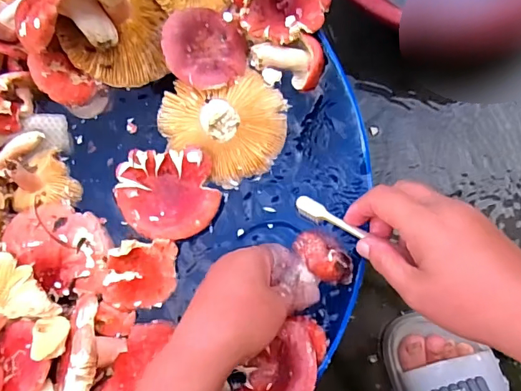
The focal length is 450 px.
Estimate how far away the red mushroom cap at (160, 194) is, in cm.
39.1
